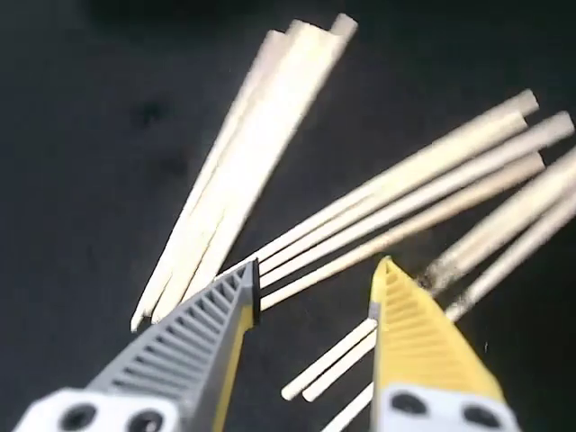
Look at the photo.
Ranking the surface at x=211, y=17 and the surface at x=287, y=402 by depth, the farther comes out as the surface at x=211, y=17.
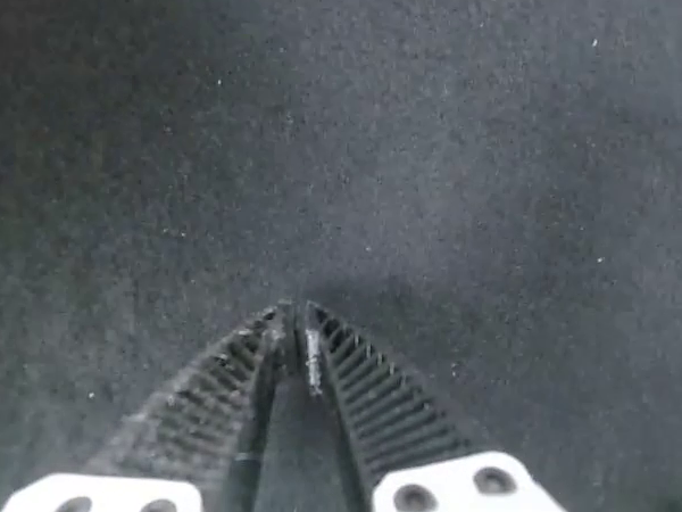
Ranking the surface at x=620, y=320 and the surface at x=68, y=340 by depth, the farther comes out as the surface at x=620, y=320.
